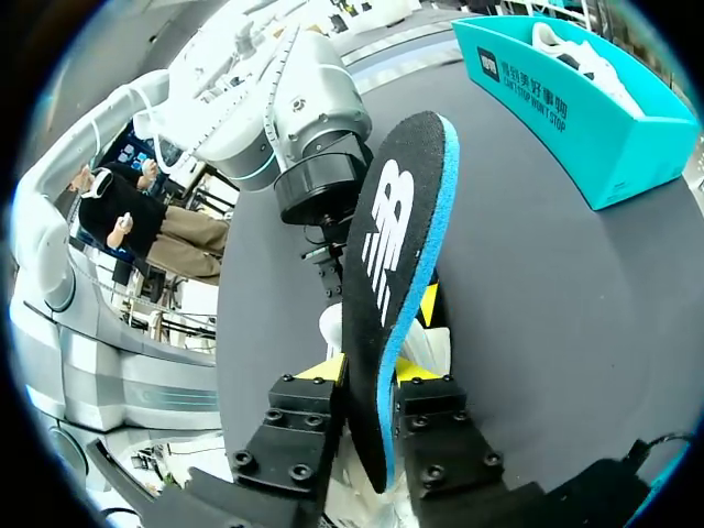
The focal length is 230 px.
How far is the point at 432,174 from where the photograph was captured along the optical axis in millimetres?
61

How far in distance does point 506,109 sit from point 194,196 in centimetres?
249.8

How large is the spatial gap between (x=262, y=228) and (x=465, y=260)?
38.0 cm

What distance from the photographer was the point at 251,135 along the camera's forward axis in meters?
0.206

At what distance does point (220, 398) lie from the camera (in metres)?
0.333

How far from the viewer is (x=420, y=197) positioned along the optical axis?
6.6 centimetres

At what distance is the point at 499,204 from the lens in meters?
0.222

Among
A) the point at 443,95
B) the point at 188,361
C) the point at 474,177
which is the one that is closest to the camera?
the point at 474,177

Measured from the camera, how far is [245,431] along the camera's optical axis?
280mm

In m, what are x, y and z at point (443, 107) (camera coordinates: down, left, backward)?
(-0.284, -0.129, -0.313)

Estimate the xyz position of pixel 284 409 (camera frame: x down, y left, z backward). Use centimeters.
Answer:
(5.3, 3.2, -7.2)

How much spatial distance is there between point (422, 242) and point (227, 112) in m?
0.262

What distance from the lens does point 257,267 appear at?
0.386 m

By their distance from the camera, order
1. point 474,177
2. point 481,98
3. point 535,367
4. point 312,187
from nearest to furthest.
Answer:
point 312,187 < point 535,367 < point 474,177 < point 481,98

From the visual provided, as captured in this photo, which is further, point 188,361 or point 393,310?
point 188,361

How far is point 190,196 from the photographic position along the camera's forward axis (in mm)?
1711

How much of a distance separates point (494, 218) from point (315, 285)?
0.237 meters

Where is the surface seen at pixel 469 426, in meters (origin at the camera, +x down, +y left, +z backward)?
(0.054, -0.034, -0.061)

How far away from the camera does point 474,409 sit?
0.170m

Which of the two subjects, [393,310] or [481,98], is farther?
[481,98]

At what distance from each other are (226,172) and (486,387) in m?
0.385

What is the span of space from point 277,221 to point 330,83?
284 millimetres

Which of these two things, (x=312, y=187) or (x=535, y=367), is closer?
(x=312, y=187)
